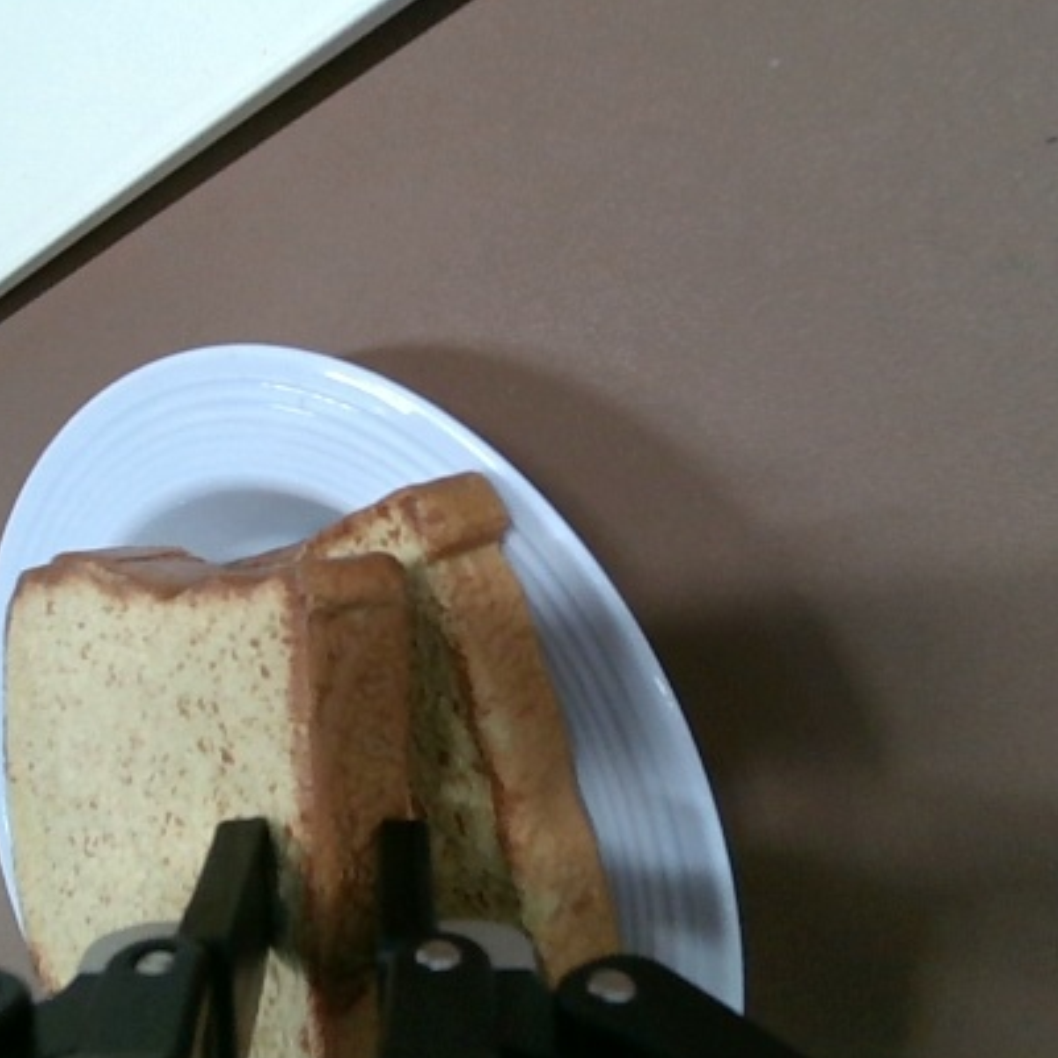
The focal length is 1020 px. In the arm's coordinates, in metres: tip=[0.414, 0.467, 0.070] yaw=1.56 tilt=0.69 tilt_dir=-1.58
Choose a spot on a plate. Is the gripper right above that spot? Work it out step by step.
Plate: at (201, 410)
Going straight down, the gripper lands at: (547, 748)
Offset right in the image ≈ -0.066 m
Offset up in the image ≈ 0.073 m
Image right, in the arm's axes = (cos(yaw), sin(yaw)) = (cos(1.56), sin(1.56)) = (0.011, 1.000)
Image up, in the arm's axes = (-sin(yaw), cos(yaw)) = (-1.000, 0.011)
Move = offset right * image right + offset up * image up = -0.066 * (0.011, 1.000) + 0.073 * (-1.000, 0.011) = (-0.074, -0.065) m
Goal = tip + move = (0.414, 0.467) + (-0.074, -0.065) = (0.340, 0.402) m
Length of the move = sqrt((-0.074)^2 + (-0.065)^2) = 0.098 m
Lined up (within 0.02 m)? 0.098 >= 0.02, so no
